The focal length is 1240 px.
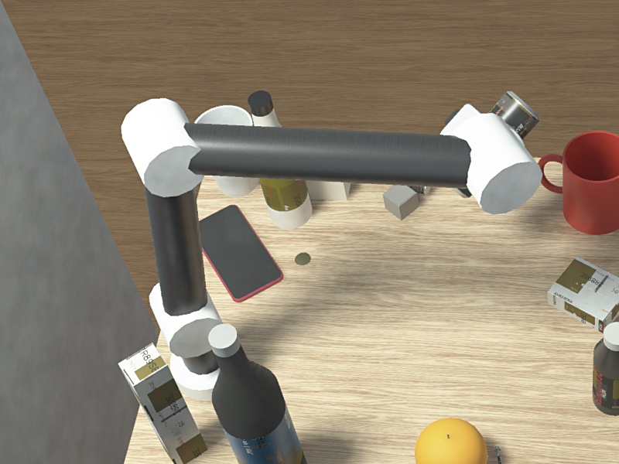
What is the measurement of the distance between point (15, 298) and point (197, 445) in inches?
15.63

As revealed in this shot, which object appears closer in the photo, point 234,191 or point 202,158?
point 202,158

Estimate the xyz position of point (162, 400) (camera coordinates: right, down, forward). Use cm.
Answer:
(-16.8, 19.3, 141.7)

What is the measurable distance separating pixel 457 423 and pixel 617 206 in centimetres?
38.4

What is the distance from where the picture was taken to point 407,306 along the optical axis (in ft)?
5.313

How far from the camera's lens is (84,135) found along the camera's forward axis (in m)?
3.233

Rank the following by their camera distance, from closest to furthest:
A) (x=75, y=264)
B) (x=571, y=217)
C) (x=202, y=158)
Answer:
(x=202, y=158) → (x=571, y=217) → (x=75, y=264)

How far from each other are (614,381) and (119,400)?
0.996 m

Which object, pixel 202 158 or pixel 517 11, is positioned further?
pixel 517 11

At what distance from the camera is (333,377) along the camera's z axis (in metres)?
1.571

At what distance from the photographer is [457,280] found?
163.2cm

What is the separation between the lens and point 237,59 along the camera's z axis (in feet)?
10.882

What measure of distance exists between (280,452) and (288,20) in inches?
84.25

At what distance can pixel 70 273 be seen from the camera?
1.925 m

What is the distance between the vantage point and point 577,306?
5.064 ft

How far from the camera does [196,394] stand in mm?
1566

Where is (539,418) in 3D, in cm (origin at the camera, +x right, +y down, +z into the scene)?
(27.6, 22.4, 148.8)
